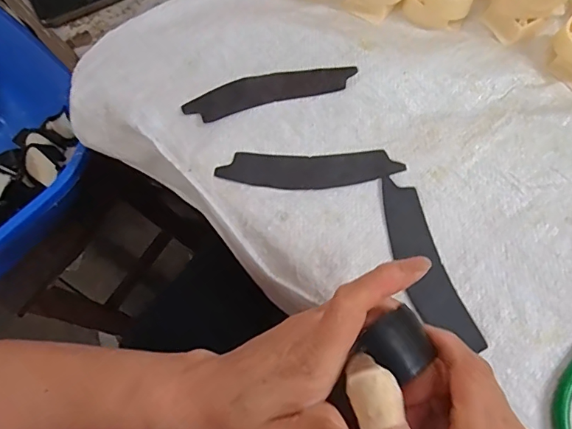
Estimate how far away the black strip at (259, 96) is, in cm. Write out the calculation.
Endpoints: (181, 111), (356, 68)
Physical size ≈ 16.3 cm
Size in the image = √((356 - 181)² + (111 - 68)²) = 180 px
Focal length ≈ 450 px
Depth = focal length × physical size / size in the image = 450 × 16.3 / 180 = 40.8 cm
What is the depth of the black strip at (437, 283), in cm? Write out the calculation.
Endpoints: (389, 177), (468, 345)
Physical size ≈ 14.2 cm
Size in the image = √((468 - 389)² + (345 - 177)²) = 186 px
Depth = focal length × physical size / size in the image = 450 × 14.2 / 186 = 34.4 cm
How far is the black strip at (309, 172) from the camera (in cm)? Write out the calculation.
Endpoints: (214, 172), (405, 168)
Physical size ≈ 16.2 cm
Size in the image = √((405 - 214)² + (172 - 168)²) = 191 px
Depth = focal length × physical size / size in the image = 450 × 16.2 / 191 = 38.2 cm
